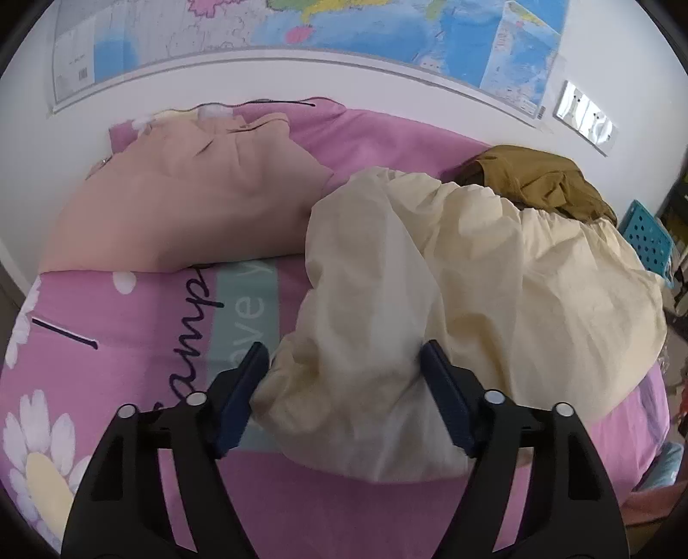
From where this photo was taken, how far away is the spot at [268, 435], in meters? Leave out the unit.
0.121
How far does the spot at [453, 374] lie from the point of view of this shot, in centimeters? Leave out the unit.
8.3
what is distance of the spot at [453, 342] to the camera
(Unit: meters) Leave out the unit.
0.130
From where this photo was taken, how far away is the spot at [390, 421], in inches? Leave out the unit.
3.5
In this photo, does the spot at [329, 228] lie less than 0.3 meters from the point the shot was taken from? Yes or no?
yes
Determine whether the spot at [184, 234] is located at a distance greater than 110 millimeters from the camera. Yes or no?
yes
